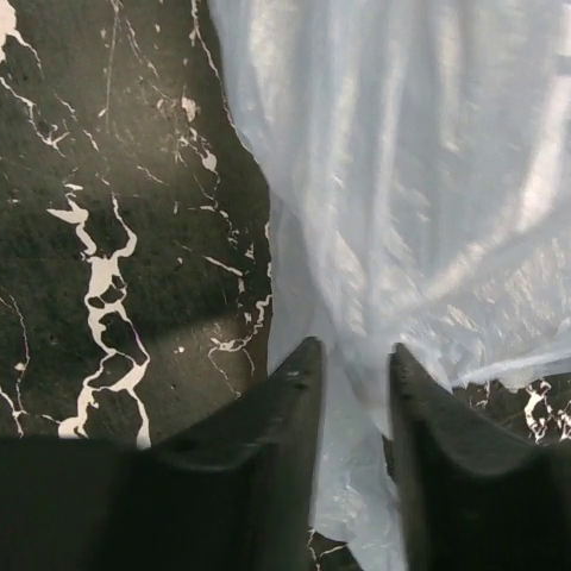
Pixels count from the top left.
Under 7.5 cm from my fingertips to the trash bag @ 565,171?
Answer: No.
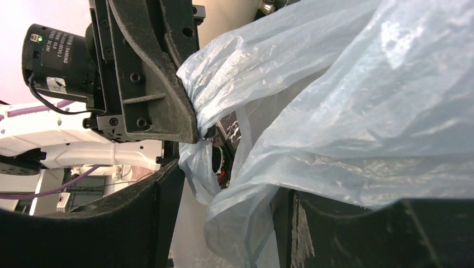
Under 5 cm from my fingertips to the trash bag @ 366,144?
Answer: No.
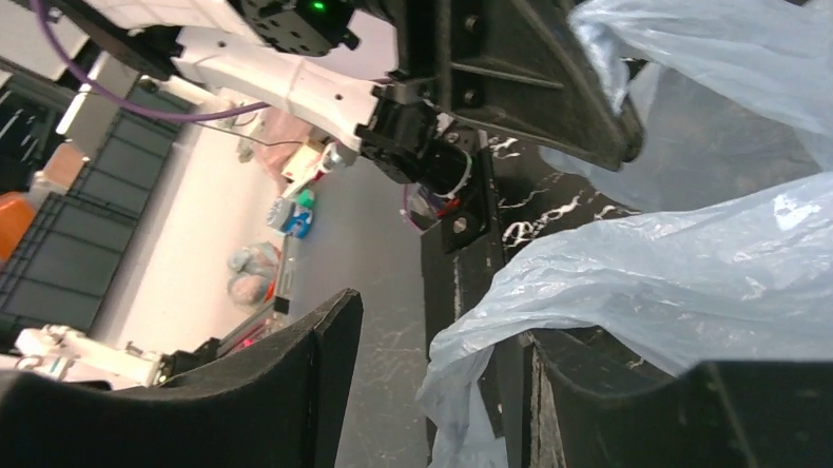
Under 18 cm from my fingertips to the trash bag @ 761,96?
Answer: Yes.
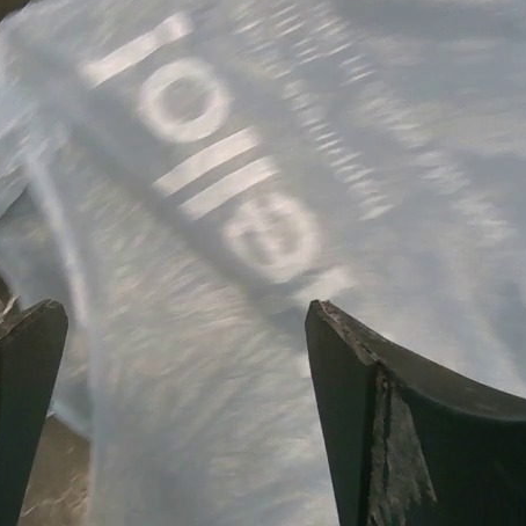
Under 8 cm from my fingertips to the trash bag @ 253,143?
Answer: No.
